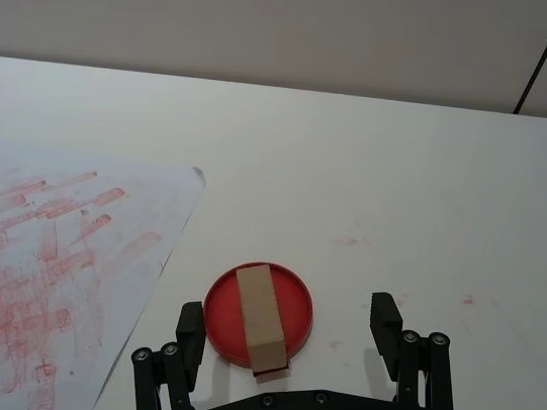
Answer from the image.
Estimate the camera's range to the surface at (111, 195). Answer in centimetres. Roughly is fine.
31 cm
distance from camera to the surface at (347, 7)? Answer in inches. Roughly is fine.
14 in
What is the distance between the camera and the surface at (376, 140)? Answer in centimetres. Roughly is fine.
36 cm
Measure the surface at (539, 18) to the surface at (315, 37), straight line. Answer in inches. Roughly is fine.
8 in
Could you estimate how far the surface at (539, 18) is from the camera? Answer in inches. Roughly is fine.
13 in
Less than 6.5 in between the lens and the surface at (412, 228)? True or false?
False
